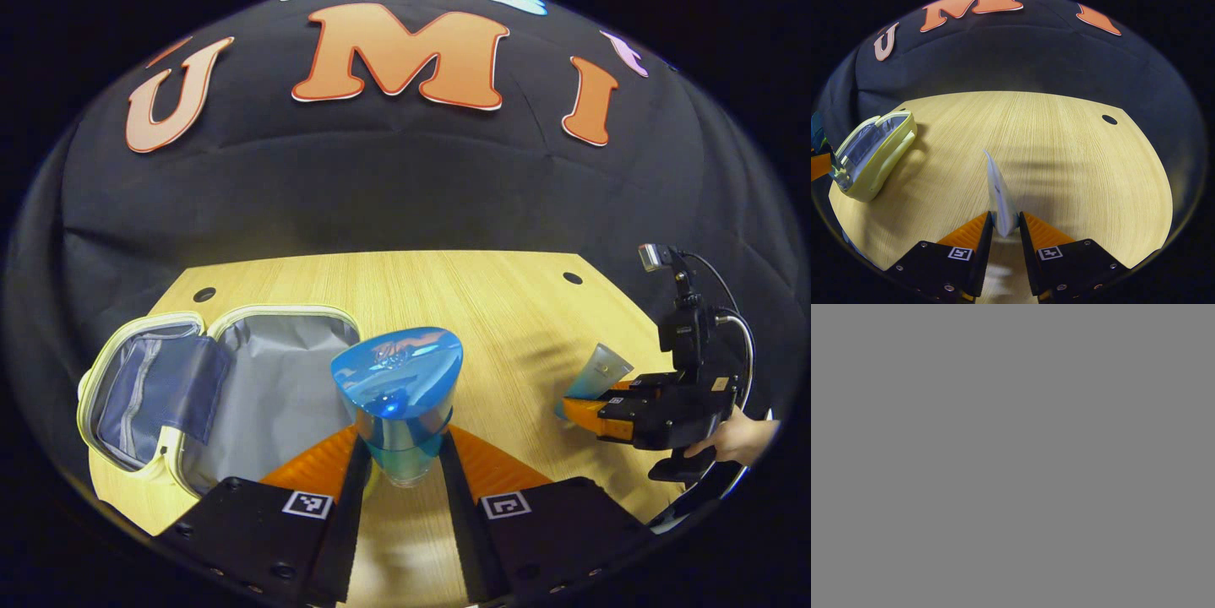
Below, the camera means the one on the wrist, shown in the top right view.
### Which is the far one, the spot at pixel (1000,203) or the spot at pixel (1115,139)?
the spot at pixel (1115,139)

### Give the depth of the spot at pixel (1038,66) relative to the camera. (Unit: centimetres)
about 35.9cm

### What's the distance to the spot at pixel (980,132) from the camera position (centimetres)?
about 30.3cm

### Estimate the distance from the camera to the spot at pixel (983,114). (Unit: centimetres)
about 36.2cm

